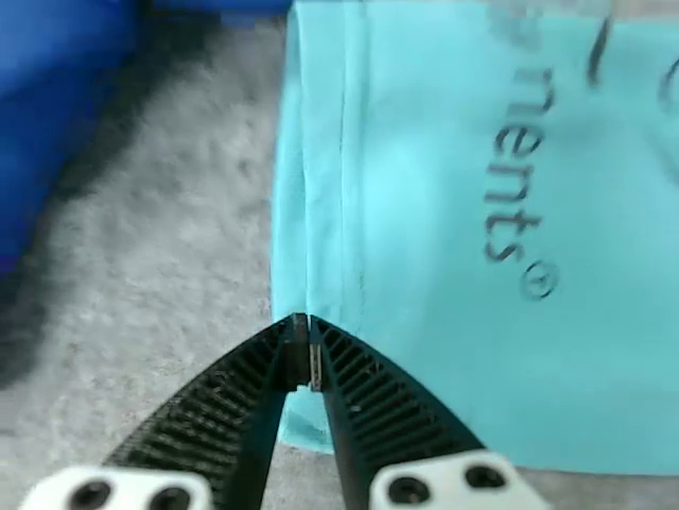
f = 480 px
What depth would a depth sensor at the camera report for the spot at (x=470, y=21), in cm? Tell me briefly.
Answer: It's roughly 14.6cm from the lens.
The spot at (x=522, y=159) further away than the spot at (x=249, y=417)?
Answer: yes
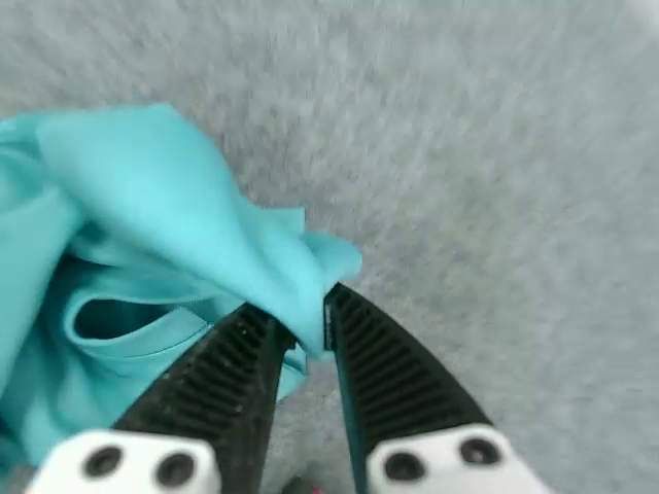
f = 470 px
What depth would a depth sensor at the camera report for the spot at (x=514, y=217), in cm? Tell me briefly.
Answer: It's roughly 30.1cm from the lens.
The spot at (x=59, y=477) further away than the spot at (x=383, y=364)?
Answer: no
